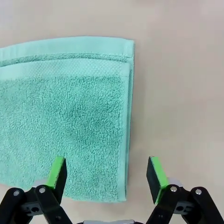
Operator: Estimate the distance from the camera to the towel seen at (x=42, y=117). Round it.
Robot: Approx. 0.18 m.
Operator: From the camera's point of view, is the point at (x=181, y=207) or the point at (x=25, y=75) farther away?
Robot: The point at (x=25, y=75).
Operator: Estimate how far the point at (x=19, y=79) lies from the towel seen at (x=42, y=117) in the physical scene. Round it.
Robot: Approx. 0.06 m.
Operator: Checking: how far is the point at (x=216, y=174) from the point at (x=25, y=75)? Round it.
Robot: Approx. 0.26 m.
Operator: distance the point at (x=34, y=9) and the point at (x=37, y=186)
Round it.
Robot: Approx. 0.19 m.
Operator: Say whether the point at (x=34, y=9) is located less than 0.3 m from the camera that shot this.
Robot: Yep.
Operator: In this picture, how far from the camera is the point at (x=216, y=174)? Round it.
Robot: Approx. 0.17 m.
